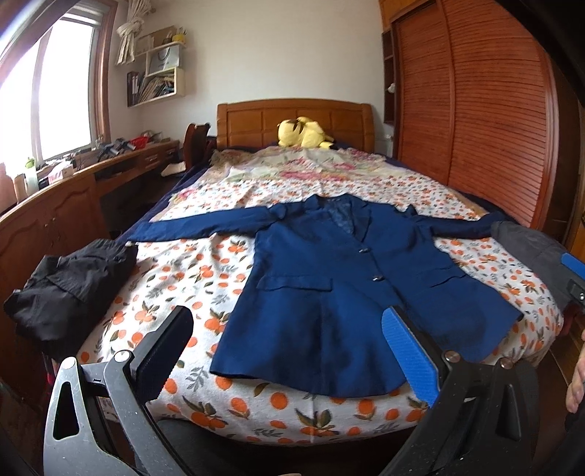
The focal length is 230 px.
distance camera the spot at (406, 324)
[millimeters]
86 mm.
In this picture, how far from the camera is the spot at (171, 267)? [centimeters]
44 cm.
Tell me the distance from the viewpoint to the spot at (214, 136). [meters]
1.83 m.
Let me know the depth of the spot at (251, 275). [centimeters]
41 cm.
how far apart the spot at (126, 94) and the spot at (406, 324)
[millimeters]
2452 mm.
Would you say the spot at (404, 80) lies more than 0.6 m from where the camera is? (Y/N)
Y.
